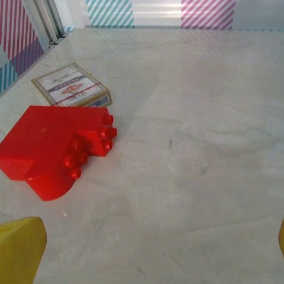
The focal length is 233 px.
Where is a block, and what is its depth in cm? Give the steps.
Location: (45, 147)
Opposite edges: (26, 182), (86, 107)
Span in the image = sqrt((86 - 26)^2 + (182 - 107)^2) = 96 px
Physical span: about 7.9 cm
Depth = focal length * physical span / span in the image = 233 * 7.9 / 96 = 19.2 cm
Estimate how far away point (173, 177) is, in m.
0.189
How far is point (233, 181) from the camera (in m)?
0.183
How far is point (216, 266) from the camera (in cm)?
14.3
